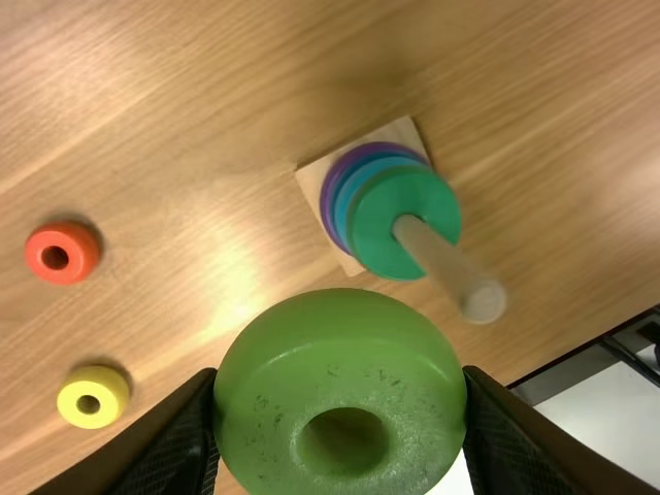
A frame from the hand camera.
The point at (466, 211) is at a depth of 30.2 centimetres.
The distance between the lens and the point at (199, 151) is 27.2 centimetres.
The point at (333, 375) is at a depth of 7.9 centimetres.
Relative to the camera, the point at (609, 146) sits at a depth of 29.7 centimetres.
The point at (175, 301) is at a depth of 30.2 centimetres.
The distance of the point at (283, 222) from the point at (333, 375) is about 21.9 centimetres.
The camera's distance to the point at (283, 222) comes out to 29.1 centimetres.
